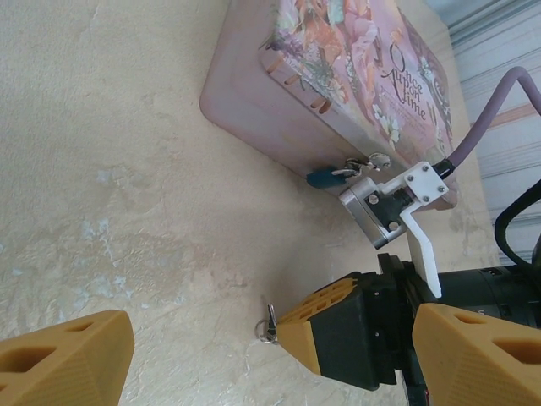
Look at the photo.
Straight-line distance, the point located at x=325, y=178 to the tin located at x=279, y=110? approximately 8.2 cm
Give me the depth of the tin located at x=279, y=110. approximately 21.9 cm
What's the distance from my viewpoint to the point located at x=325, y=178? approximately 27.7 cm
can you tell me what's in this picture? a pink decorated case with a metal latch sits on a worn beige surface, with black and yellow-orange gripper parts and a purple cable in front of it.
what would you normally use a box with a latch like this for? it's normally used for storing small things and keeping them shut away.
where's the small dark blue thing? it's hanging by the metal latch on the front of the box.
